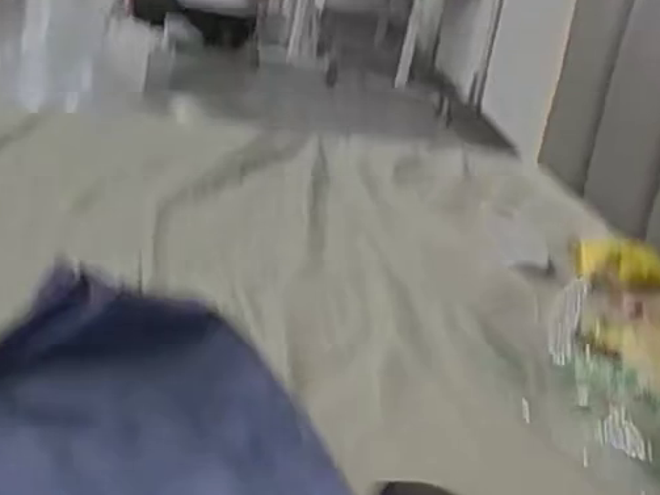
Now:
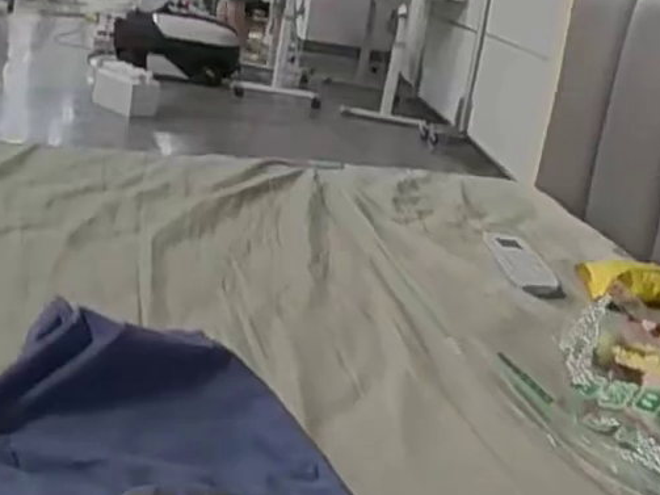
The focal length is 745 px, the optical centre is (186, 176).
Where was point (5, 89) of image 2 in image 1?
[24, 51]
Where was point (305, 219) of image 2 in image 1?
[306, 189]
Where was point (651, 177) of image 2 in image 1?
[647, 160]
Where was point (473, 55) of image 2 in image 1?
[489, 28]
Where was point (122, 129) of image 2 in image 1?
[137, 93]
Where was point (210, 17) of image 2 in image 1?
out of view
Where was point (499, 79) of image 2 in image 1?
[513, 53]
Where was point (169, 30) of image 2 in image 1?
out of view
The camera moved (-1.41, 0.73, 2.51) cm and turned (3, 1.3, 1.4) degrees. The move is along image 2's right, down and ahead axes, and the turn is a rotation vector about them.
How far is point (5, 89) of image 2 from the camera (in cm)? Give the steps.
Match in image 1: (24, 51)
Lens distortion: small
Corrected for the turn = (24, 51) rotated by (-3, -1.3, -1.4) degrees = (5, 94)
Disparity in y = 94 - 89 = 5 px, too small to triangulate
Estimated depth ≈ 365.9 cm
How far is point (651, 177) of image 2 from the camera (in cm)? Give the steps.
Match in image 1: (647, 160)
Lens distortion: too large to triangulate
Estimated depth ≈ 80.0 cm
